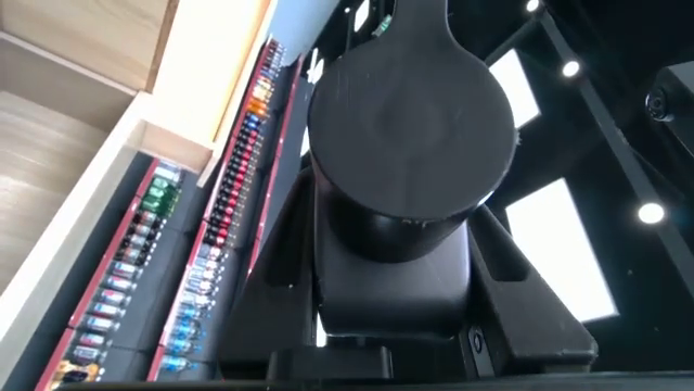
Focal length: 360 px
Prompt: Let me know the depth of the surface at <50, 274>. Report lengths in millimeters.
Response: 511 millimeters

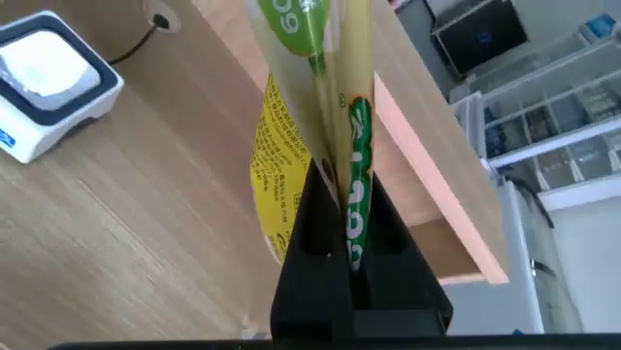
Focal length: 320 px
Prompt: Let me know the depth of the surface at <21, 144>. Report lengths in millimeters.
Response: 277 millimeters

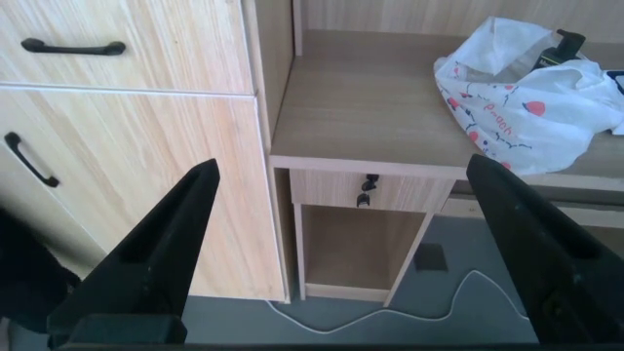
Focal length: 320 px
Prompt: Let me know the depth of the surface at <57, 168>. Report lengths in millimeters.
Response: 577 millimeters

